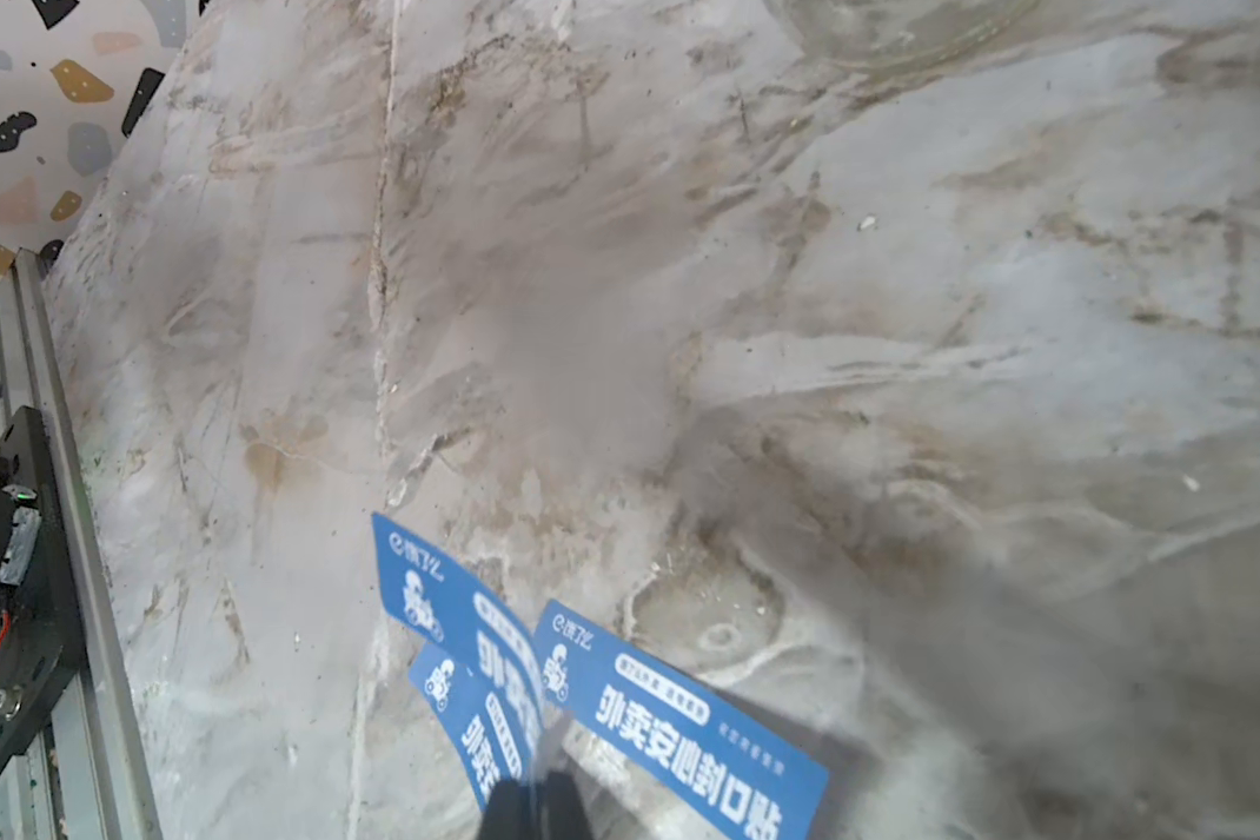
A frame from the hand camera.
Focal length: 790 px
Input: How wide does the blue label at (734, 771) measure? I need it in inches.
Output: 0.8 inches.
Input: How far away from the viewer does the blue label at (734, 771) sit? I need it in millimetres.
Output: 149 millimetres.
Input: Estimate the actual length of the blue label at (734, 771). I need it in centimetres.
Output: 7.4 centimetres.
